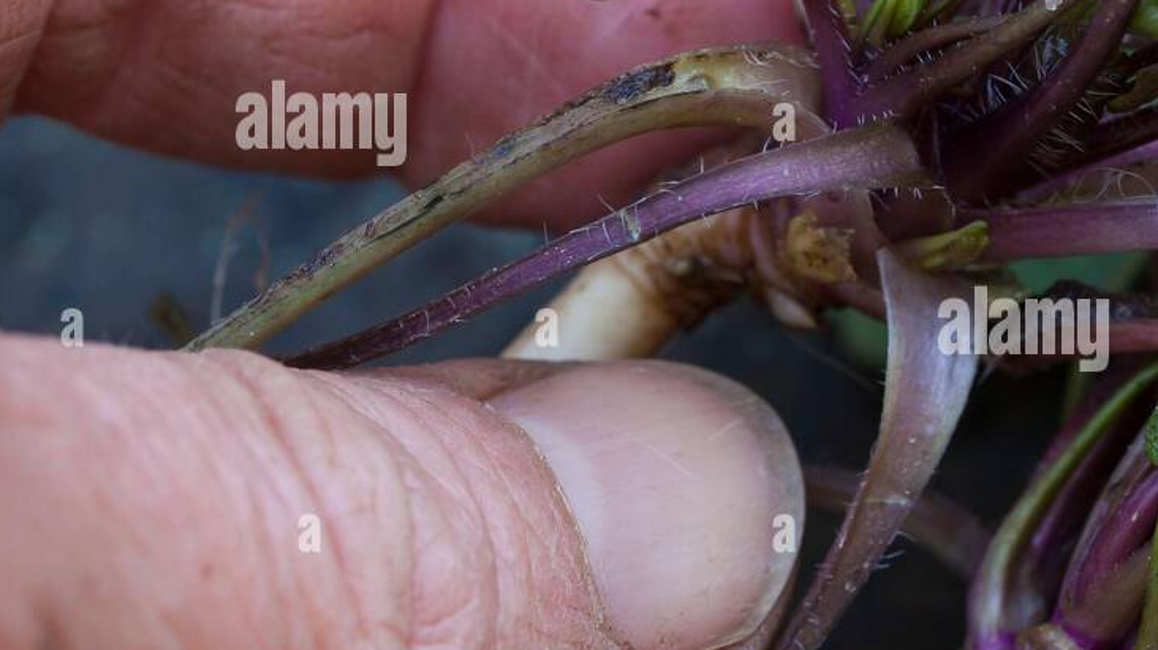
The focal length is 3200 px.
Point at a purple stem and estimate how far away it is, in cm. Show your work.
Pixel: (636, 223)
Opposite edges: (293, 364), (904, 136)
Size in the image = sqrt((904 - 293)^2 + (364 - 136)^2) = 652 px
True size ≈ 2.8 cm
Distance = focal length * true size / size in the image = 3200 * 2.8 / 652 = 13.7 cm
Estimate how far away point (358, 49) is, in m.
0.16
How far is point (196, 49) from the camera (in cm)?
16.2
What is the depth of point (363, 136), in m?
0.17
